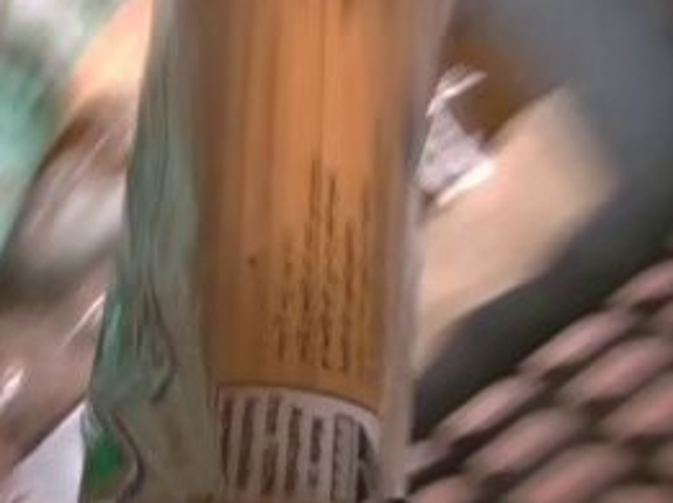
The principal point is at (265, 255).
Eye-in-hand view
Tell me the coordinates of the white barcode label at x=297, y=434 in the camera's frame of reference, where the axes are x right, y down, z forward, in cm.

0.3, 1.5, 7.1

